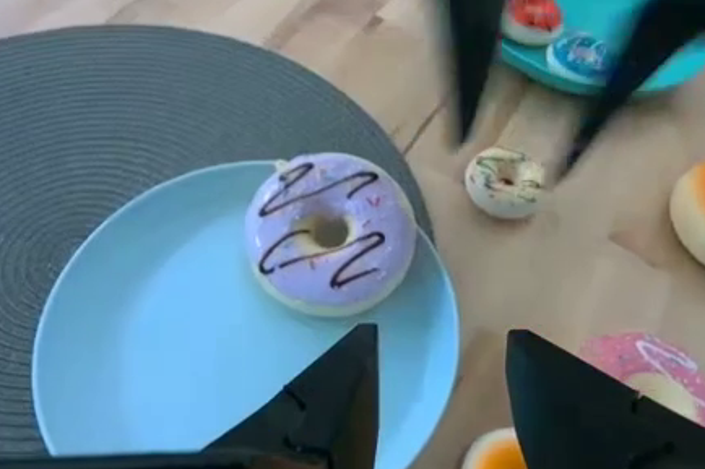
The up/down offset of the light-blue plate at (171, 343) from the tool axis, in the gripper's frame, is 7.4 cm down.
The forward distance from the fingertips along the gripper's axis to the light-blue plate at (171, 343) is 13.8 cm.
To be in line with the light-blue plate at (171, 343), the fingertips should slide 12.7 cm to the left.
